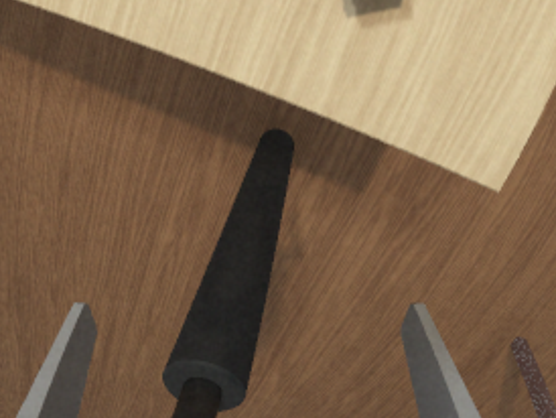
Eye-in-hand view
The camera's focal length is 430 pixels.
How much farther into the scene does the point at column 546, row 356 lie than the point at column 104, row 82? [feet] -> approximately 1 foot
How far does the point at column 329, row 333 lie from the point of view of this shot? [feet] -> approximately 4 feet
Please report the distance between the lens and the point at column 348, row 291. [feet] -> approximately 4 feet
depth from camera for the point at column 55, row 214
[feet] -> approximately 4 feet
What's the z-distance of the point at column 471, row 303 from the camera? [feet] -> approximately 4 feet
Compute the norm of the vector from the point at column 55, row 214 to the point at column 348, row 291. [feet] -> approximately 3 feet
